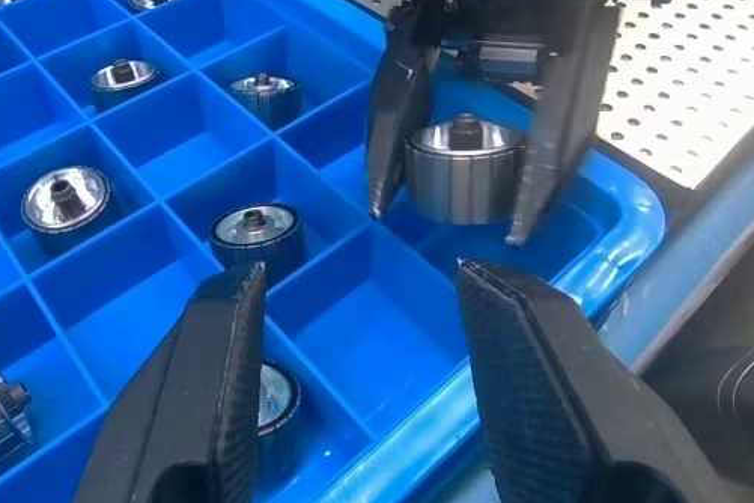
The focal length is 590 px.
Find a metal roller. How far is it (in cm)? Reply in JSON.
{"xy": [464, 169], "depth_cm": 16.3}
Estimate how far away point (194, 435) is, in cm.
6.4
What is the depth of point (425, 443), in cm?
14.3
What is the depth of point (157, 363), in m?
0.074
